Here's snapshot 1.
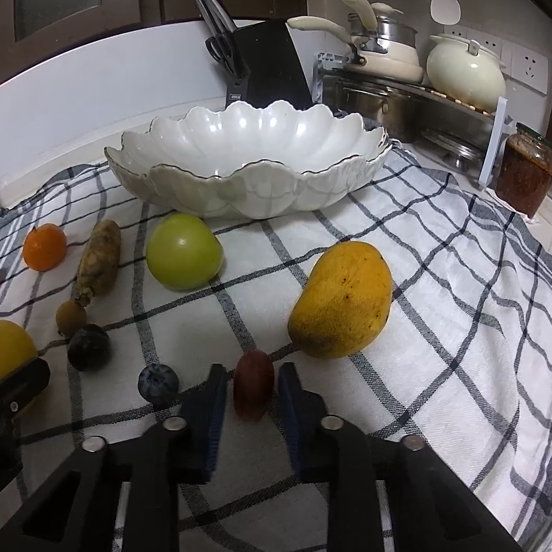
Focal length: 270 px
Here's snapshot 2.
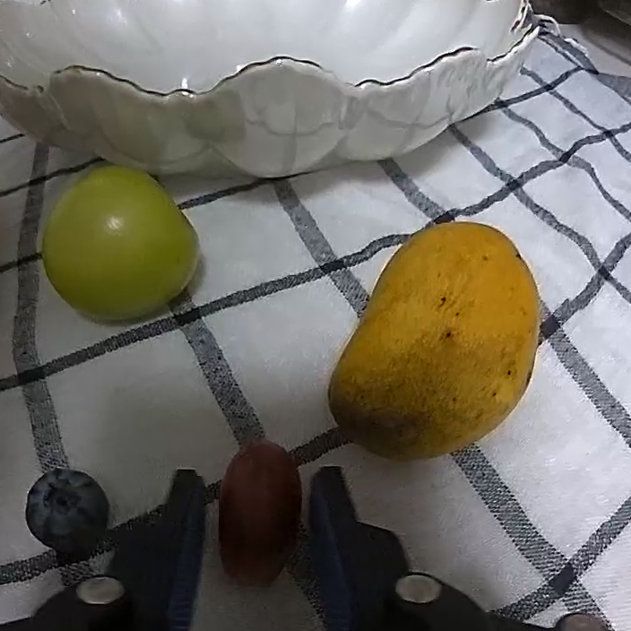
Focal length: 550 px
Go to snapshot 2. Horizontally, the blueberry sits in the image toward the left.
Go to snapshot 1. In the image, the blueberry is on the left.
